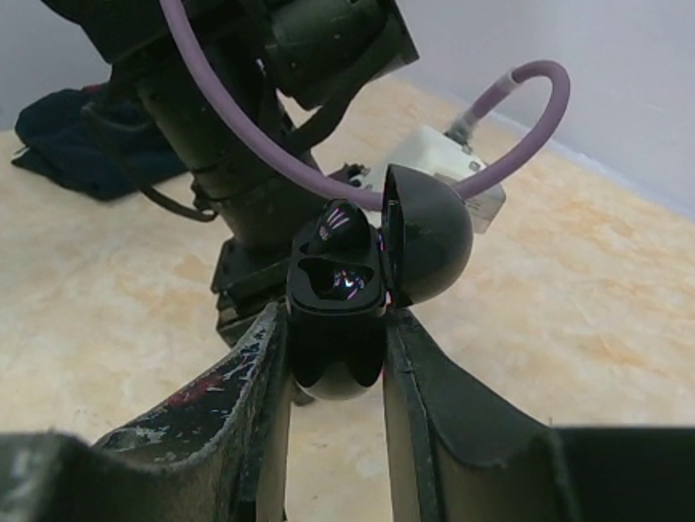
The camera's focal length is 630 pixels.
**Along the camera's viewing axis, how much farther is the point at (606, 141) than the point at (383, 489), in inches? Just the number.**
14.1

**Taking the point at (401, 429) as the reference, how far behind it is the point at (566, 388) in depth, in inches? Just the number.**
11.8

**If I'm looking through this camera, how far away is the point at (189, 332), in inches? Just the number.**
16.8

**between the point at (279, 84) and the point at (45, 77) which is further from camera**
point at (45, 77)

